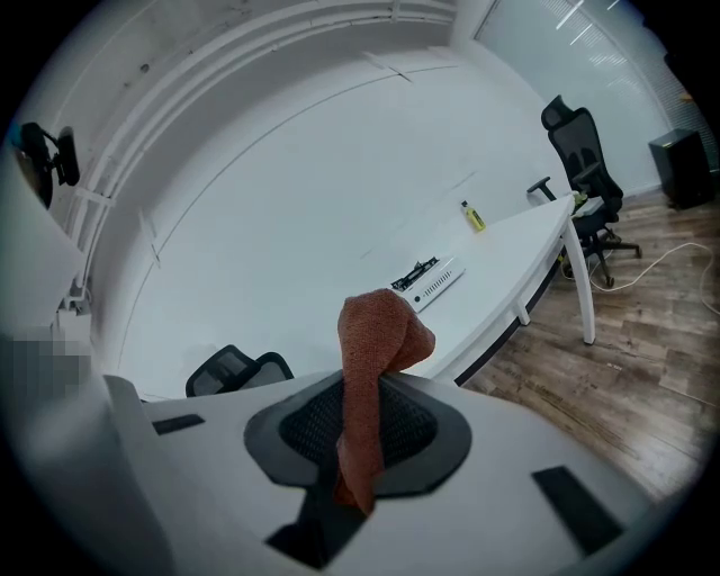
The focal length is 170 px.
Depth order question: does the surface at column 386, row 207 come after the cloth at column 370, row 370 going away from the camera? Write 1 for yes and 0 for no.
1

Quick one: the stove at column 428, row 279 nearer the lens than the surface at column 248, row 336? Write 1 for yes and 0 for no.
1

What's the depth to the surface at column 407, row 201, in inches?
About 35.8 in.

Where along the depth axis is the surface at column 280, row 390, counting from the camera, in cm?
About 7.1 cm.

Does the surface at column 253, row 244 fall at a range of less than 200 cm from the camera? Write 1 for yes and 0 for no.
1

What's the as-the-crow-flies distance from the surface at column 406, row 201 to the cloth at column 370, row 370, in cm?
About 101.5 cm.

